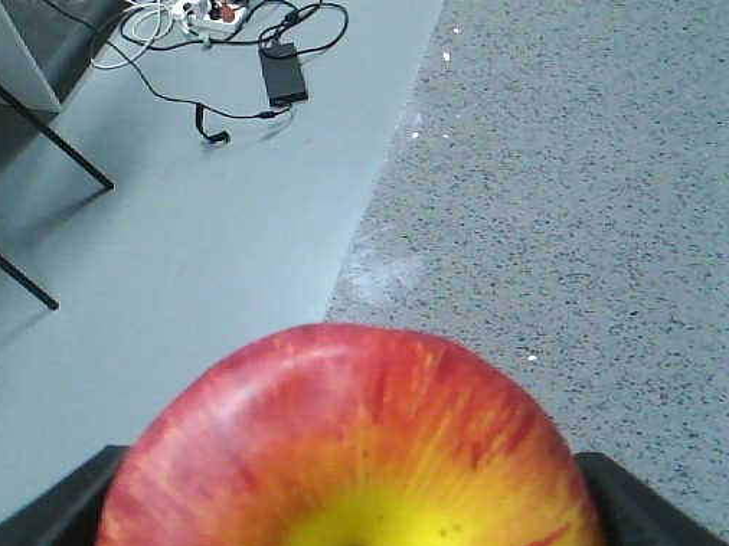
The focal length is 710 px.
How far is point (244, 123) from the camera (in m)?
1.81
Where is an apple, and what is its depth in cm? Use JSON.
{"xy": [355, 512], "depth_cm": 9.0}
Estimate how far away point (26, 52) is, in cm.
176.5
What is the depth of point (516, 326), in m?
0.43
